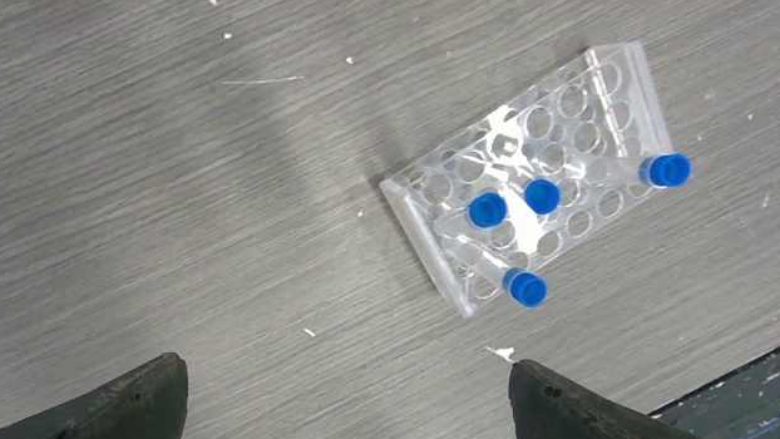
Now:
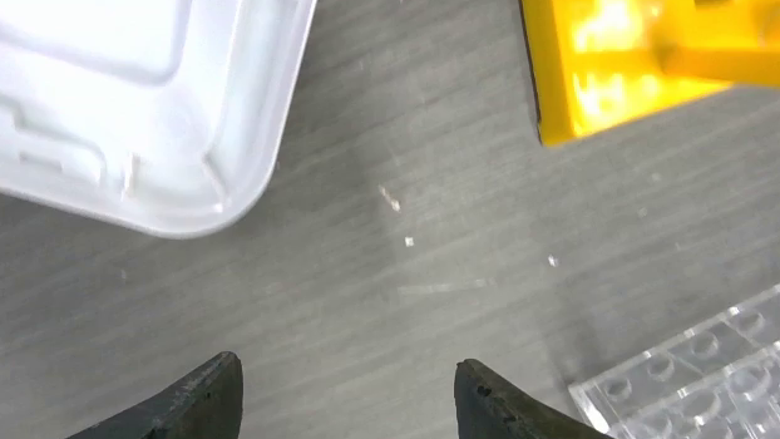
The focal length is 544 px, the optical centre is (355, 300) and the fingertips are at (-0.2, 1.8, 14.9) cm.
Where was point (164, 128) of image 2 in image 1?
out of view
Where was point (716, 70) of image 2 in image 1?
out of view
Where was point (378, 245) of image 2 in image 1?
[202, 39]
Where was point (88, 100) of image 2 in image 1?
out of view
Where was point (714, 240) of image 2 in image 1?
[475, 49]
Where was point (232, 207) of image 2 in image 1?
out of view
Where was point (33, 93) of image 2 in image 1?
out of view
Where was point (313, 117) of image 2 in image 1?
out of view
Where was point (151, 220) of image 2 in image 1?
out of view
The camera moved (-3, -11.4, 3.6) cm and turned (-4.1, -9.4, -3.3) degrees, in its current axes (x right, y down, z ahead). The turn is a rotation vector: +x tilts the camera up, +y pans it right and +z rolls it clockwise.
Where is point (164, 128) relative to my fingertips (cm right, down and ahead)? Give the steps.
Match in image 1: out of view, so can't triangulate
Depth by eye ≈ 16.9 cm
Right of the camera = (x - centre x) * depth / focal length = (164 - 355) * 16.9 / 544 = -5.9 cm
Down from the camera = (y - centre y) * depth / focal length = (128 - 300) * 16.9 / 544 = -5.3 cm
From the fingertips = (right, down, depth) - fingertips = (-5.9, -5.3, 16.9) - (-0.2, 1.8, 14.9) = (-5.7, -7.1, 2.0) cm
Between the fingers? no
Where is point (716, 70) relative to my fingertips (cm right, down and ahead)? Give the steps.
Match in image 1: out of view, so can't triangulate
Depth by eye ≈ 14.4 cm
Right of the camera ≈ 9.7 cm
Down from the camera ≈ -6.2 cm
From the fingertips = (right, down, depth) - fingertips = (9.7, -6.2, 14.4) - (-0.2, 1.8, 14.9) = (9.9, -8.0, -0.5) cm
Between the fingers? no
